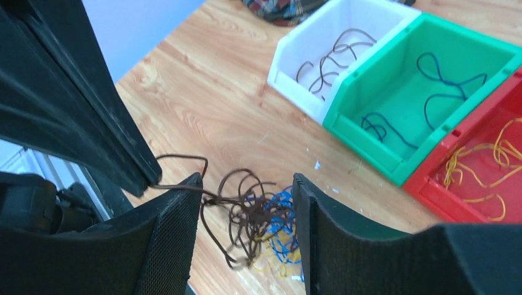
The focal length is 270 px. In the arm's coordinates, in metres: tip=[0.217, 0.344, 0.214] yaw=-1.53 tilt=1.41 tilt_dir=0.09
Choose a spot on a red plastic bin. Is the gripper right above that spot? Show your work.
Red plastic bin: pixel (490, 207)
Going straight down, the gripper lands at: (301, 245)
Gap right in the picture ~ 0.201 m
Gap up in the picture ~ 0.026 m
Picture right, in the arm's axes = (cos(yaw), sin(yaw)) = (cos(-1.53), sin(-1.53)) = (0.041, -0.999)
Picture up, in the arm's axes = (-sin(yaw), cos(yaw)) = (0.999, 0.041)
Move = gap right * picture right + gap up * picture up = 0.201 * (0.041, -0.999) + 0.026 * (0.999, 0.041) = (0.034, -0.200) m
New position = tip + move = (0.217, 0.344) + (0.034, -0.200) = (0.251, 0.144) m
Distance to move = sqrt(0.034**2 + (-0.200)**2) = 0.203 m
Lined up (within 0.02 m)? 0.203 >= 0.02, so no
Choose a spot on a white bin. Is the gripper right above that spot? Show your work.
White bin: pixel (379, 16)
Going straight down, the gripper lands at: (301, 245)
Gap right in the picture ~ 0.143 m
Gap up in the picture ~ 0.284 m
Picture right, in the arm's axes = (cos(yaw), sin(yaw)) = (cos(-1.53), sin(-1.53)) = (0.041, -0.999)
Picture up, in the arm's axes = (-sin(yaw), cos(yaw)) = (0.999, 0.041)
Move = gap right * picture right + gap up * picture up = 0.143 * (0.041, -0.999) + 0.284 * (0.999, 0.041) = (0.290, -0.131) m
New position = tip + move = (0.217, 0.344) + (0.290, -0.131) = (0.507, 0.213) m
Distance to move = sqrt(0.290**2 + (-0.131)**2) = 0.318 m
Lined up (within 0.02 m)? 0.318 >= 0.02, so no
